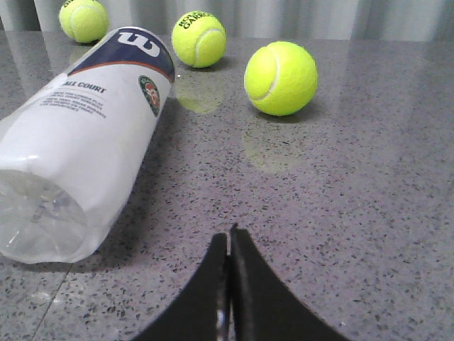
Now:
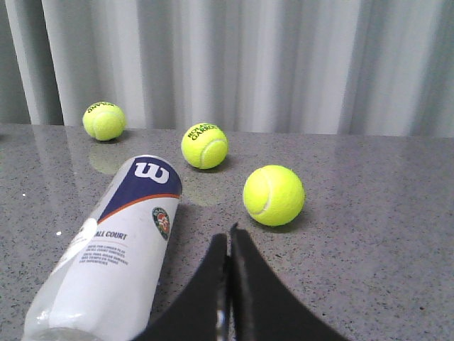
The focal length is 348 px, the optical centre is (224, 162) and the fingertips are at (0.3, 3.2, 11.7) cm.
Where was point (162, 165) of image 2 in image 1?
[151, 39]
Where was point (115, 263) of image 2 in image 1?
[89, 112]
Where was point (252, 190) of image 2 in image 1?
[256, 68]
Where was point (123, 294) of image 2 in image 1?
[99, 145]
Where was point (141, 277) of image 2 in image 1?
[123, 136]
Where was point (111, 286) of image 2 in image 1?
[82, 133]
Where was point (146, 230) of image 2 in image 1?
[131, 94]
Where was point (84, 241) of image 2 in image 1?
[49, 89]
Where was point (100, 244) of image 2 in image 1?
[69, 91]
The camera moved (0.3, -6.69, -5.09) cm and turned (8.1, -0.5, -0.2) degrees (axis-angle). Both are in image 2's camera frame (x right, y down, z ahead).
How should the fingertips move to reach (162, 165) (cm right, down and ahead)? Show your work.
Same point in image 1: (151, 39)
Lens distortion: small
With the camera's turn undone = (151, 39) rotated by (-8.1, 0.5, 0.2) degrees = (157, 92)
Parallax in y = 92 - 165 = -73 px
Pixels from centre = 92 - 162 = -70 px
Depth = (focal length * move down - pixels from centre * move ahead) / parallax = (348 * (-6.69) - (-70) * (-5.09)) / (-73) = (-2328.12 - 356.3) / (-73) = -2684.42 / (-73) = 36.8 cm
Right of the camera = (x - centre x) * depth / focal length = (162 - 224) * 36.8 / 348 = -6.6 cm
Down from the camera = (y - centre y) * depth / focal length = (165 - 162) * 36.8 / 348 = 0.3 cm
From the fingertips = (right, down, depth) - fingertips = (-6.6, 0.3, 36.8) - (0.3, 3.2, 11.7) = (-6.9, -2.9, 25.1) cm
Would closing now pinch that exact spot? no
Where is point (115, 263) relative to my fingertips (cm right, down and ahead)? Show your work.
Same point in image 1: (89, 112)
Lens distortion: small
With the camera's turn undone = (89, 112) rotated by (-8.1, 0.5, 0.2) degrees = (94, 161)
Parallax in y = 161 - 263 = -102 px
Pixels from centre = 161 - 162 = -1 px
Depth = (focal length * move down - pixels from centre * move ahead) / parallax = (348 * (-6.69) - (-1) * (-5.09)) / (-102) = (-2328.12 - 5.09) / (-102) = -2333.21 / (-102) = 22.9 cm
Right of the camera = (x - centre x) * depth / focal length = (115 - 224) * 22.9 / 348 = -7.2 cm
Down from the camera = (y - centre y) * depth / focal length = (263 - 162) * 22.9 / 348 = 6.6 cm
From the fingertips = (right, down, depth) - fingertips = (-7.2, 6.6, 22.9) - (0.3, 3.2, 11.7) = (-7.5, 3.4, 11.2) cm
Would closing now pinch that exact spot? no
